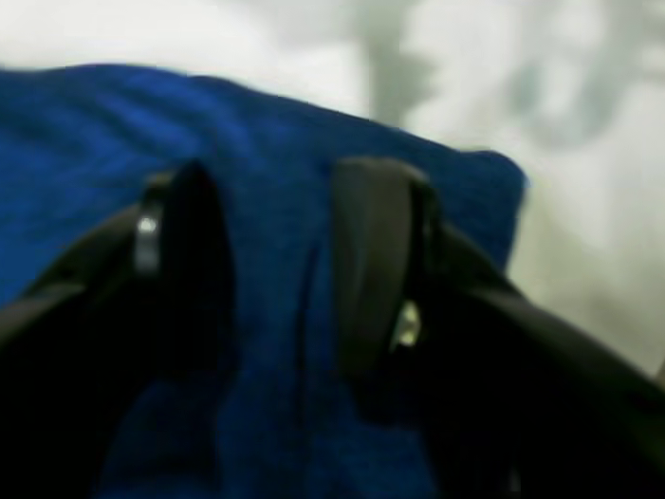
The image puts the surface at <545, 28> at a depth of one hundred fifty-seven millimetres.
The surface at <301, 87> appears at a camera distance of one hundred fifty-four millimetres.
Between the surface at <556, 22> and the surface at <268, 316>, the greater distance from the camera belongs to the surface at <556, 22>.
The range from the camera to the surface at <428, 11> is one hundred fifty-nine millimetres.
